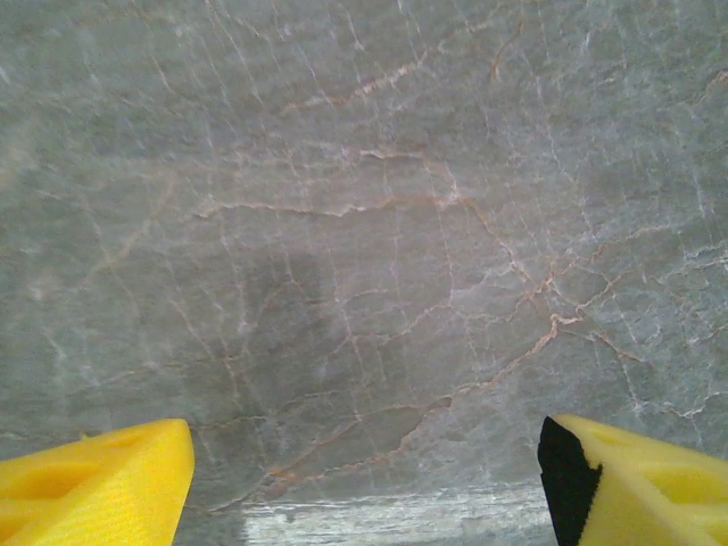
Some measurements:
The distance from the camera to the spot at <633, 76> is 19 cm.
The 3D distance between the spot at <424, 65> and the spot at <389, 300> comes to 9 cm.
The Euclidean distance from the spot at <328, 322> to the spot at <504, 167> measures 9 cm.
